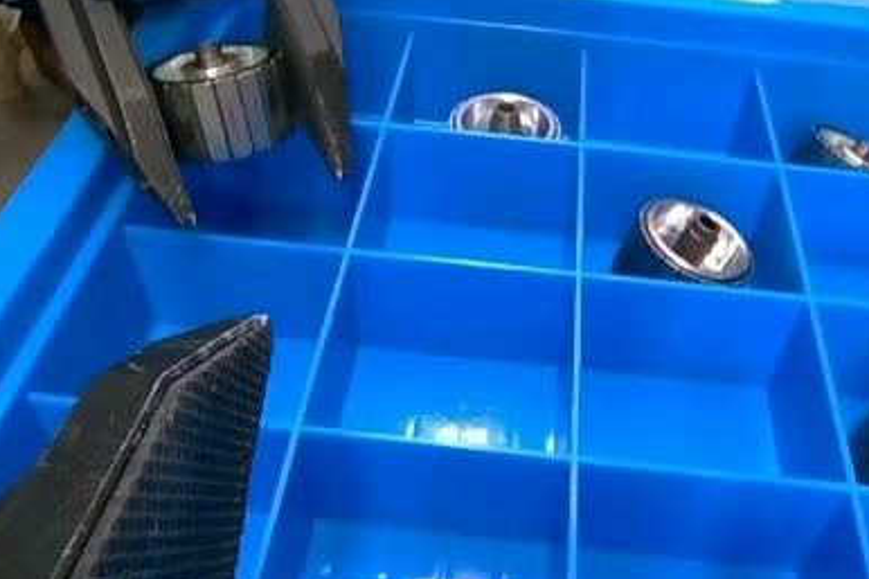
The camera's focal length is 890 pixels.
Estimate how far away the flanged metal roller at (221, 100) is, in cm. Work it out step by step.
True size: about 3.0 cm
Endpoints: (164, 120), (284, 80)
Apparent size = sqrt((284 - 164)^2 + (120 - 80)^2) = 126 px
Depth = focal length * true size / apparent size = 890 * 3.0 / 126 = 21.2 cm
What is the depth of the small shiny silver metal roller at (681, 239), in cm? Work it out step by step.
True size: about 3.2 cm
Endpoints: (627, 234), (748, 246)
Apparent size = sqrt((748 - 627)^2 + (246 - 234)^2) = 122 px
Depth = focal length * true size / apparent size = 890 * 3.2 / 122 = 23.3 cm
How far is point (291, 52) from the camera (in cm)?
22.0
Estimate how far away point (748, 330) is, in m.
0.21
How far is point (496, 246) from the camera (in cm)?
25.6
